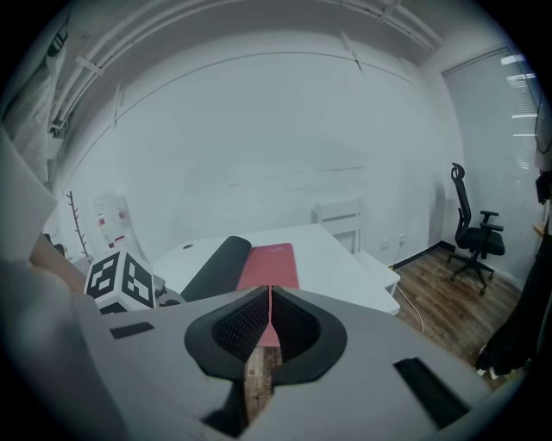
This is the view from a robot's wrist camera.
How far back from the lens is the spot at pixel (302,329)? No need to be exact.

~3 in

How far back from the lens is the spot at pixel (310,306)? No need to be exact.

~3 in

How far back from the lens is the spot at pixel (183,262)? No need to be exact.

~19 in

How far back from the lens is the spot at pixel (223,166)? No need to be exact.

~31 in

How far back from the lens is the spot at pixel (235,172)? No need to be exact.

~32 in

How far back from the lens is the spot at pixel (363,289)? No need to be exact.

~9 in

